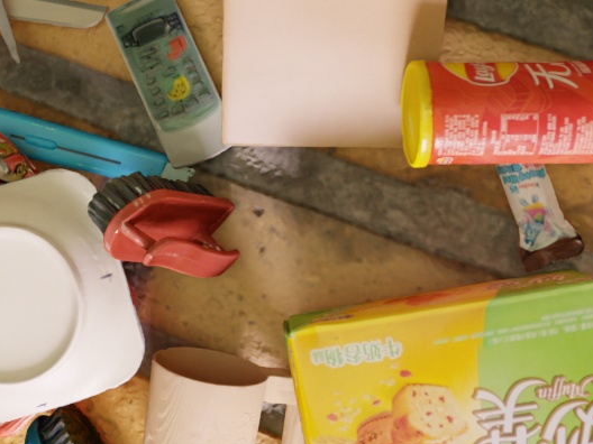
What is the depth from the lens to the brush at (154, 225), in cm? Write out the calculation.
Opposite edges: (91, 221), (237, 250)
Actual span across the view ≈ 10.3 cm
Span in pixels = √((237 − 91)² + (250 − 221)²) = 149 px
Focal length ≈ 1030 px
Distance = focal length × actual span / span in pixels = 1030 × 10.3 / 149 = 71.2 cm
